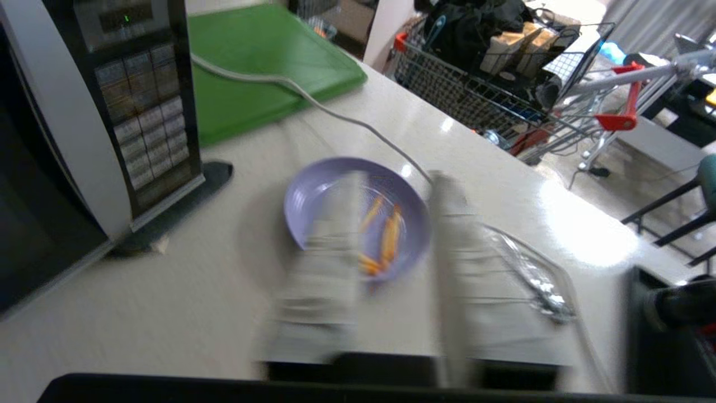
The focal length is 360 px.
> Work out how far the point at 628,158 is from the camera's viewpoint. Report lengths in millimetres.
Approximately 2260 millimetres.
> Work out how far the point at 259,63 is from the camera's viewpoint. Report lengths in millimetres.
Approximately 623 millimetres.
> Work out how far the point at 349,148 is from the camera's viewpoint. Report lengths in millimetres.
Approximately 587 millimetres.
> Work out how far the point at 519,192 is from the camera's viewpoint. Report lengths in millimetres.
Approximately 622 millimetres.
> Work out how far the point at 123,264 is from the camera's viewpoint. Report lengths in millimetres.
Approximately 393 millimetres.
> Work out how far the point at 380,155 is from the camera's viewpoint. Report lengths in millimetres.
Approximately 593 millimetres.
